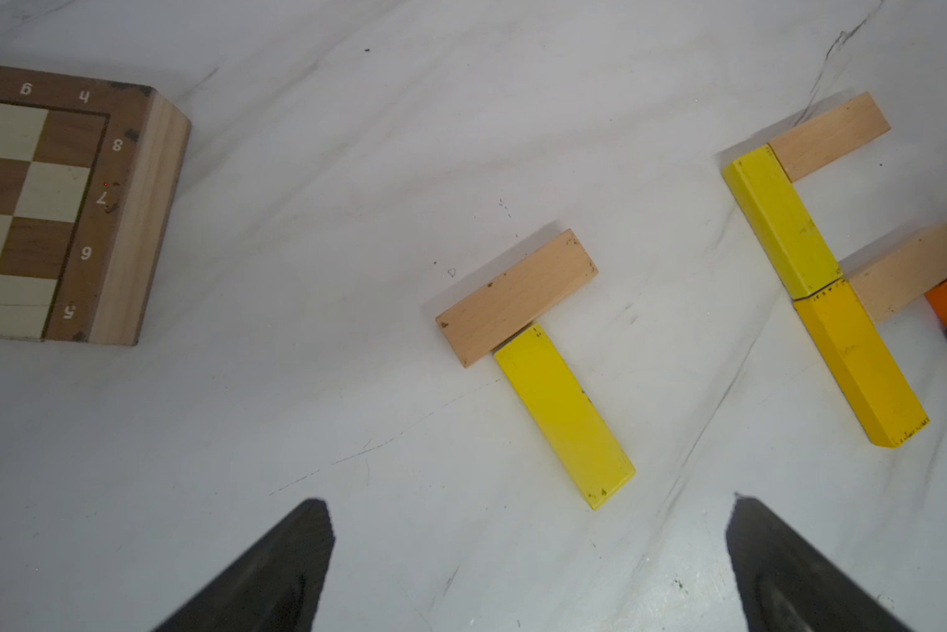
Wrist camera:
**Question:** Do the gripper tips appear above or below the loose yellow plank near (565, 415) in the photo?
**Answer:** below

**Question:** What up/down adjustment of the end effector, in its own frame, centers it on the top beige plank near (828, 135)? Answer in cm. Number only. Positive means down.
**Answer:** -4.8

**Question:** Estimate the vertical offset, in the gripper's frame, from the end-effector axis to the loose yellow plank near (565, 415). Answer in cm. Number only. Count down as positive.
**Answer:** +6.5

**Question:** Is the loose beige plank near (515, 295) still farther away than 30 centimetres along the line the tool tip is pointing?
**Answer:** nope

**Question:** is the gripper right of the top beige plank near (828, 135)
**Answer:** nope

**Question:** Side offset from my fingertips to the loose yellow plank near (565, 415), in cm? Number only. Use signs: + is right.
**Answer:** +1.7

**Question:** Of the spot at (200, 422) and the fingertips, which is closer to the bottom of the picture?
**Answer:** the fingertips

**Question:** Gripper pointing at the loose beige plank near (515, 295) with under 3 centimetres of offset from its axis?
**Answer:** yep

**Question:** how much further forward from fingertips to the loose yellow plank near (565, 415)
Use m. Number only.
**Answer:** 0.103

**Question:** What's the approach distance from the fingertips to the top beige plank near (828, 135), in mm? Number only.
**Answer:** 223

